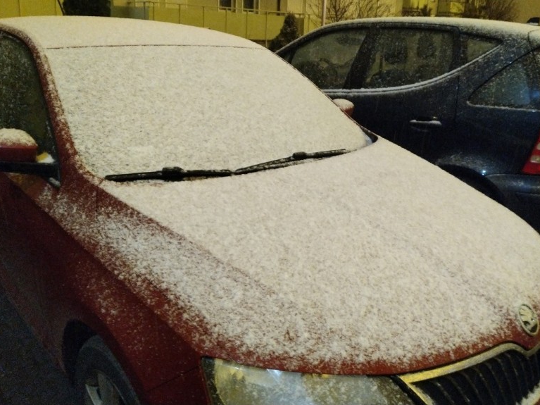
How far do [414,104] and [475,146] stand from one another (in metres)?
0.61

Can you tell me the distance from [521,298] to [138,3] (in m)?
19.3

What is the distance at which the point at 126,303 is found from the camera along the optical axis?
1.49 metres

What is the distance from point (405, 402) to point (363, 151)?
1485 millimetres

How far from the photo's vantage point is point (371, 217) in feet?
5.92

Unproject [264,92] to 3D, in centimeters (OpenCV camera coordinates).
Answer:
(-3, -54, 254)

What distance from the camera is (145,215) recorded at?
165cm

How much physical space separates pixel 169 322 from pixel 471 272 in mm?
931

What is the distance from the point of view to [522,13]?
1196 inches

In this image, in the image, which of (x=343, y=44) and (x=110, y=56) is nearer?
(x=110, y=56)

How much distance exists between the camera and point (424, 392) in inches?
50.5

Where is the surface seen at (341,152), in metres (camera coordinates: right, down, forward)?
(0.35, -0.24, 2.49)

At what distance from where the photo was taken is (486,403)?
1368 millimetres

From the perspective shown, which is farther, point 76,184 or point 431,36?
point 431,36

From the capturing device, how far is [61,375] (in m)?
2.46

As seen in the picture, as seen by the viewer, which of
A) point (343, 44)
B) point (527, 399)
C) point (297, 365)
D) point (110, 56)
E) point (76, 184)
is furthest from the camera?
point (343, 44)

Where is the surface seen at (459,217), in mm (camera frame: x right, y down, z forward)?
(729, 57, 1959)

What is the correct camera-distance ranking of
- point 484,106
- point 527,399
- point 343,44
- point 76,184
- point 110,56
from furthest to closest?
1. point 343,44
2. point 484,106
3. point 110,56
4. point 76,184
5. point 527,399

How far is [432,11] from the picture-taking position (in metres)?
34.3

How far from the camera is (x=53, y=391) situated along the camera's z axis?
2.35m

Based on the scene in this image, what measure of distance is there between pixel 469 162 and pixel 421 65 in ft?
3.12

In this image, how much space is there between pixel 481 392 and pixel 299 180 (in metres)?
1.00

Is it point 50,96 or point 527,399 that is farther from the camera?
point 50,96
